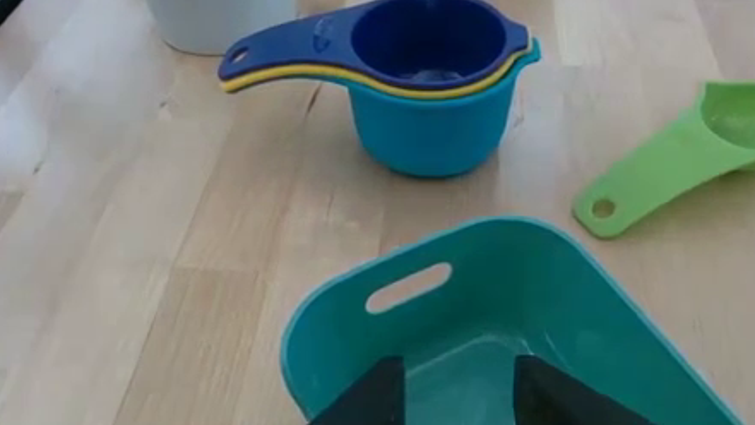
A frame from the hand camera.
Operator: Would a block dropped immediately to the image-right of the green cup located at (743, 127) crowd the space between the green cup located at (743, 127) and the blue cup located at (430, 137)?
Robot: no
Operator: Should the gripper head right in the camera's view if it wants to get sideways closer to the green cup located at (743, 127)?
Robot: yes
